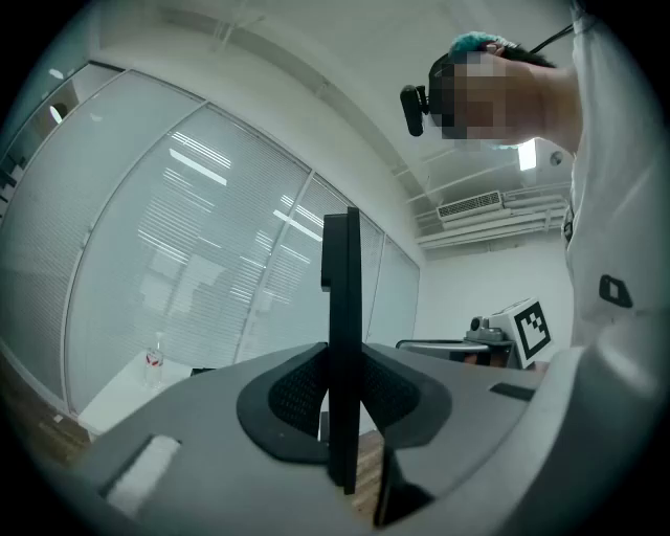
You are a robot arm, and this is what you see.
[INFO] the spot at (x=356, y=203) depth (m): 1.57
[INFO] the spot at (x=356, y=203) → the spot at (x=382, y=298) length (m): 1.05
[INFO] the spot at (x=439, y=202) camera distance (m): 2.28
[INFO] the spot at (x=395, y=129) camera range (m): 1.52
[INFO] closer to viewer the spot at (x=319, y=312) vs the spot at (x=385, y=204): spot at (x=319, y=312)
